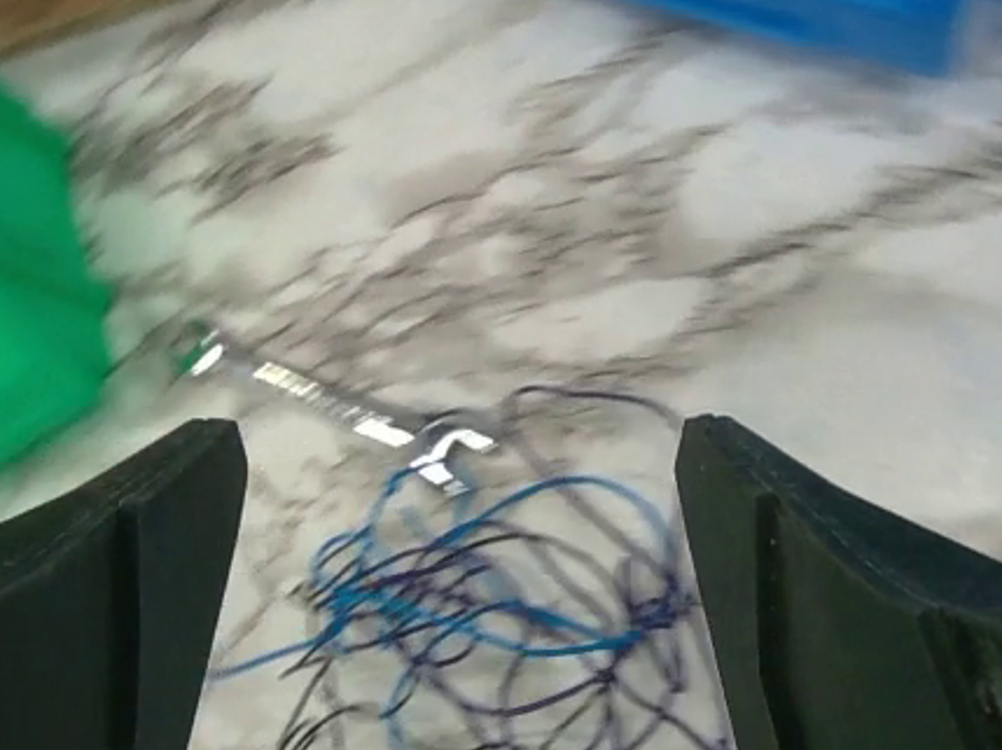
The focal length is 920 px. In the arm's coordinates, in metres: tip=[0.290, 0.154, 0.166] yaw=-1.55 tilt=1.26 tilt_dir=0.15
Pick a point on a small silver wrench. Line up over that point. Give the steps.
Small silver wrench: pixel (202, 349)
Spot straight below the gripper: (667, 541)
Gap right in the picture ≈ -0.179 m
Gap up in the picture ≈ 0.085 m
Picture right, in the arm's axes = (cos(yaw), sin(yaw)) = (cos(-1.55), sin(-1.55)) = (0.021, -1.000)
Picture up, in the arm's axes = (-sin(yaw), cos(yaw)) = (1.000, 0.021)
Move = gap right × picture right + gap up × picture up = -0.179 × (0.021, -1.000) + 0.085 × (1.000, 0.021) = (0.081, 0.181) m
Goal = tip + move = (0.290, 0.154) + (0.081, 0.181) = (0.371, 0.335) m
Distance to move = √(0.081² + 0.181²) = 0.198 m
Already lined up (within 0.02 m)? 0.198 ≥ 0.02, so no
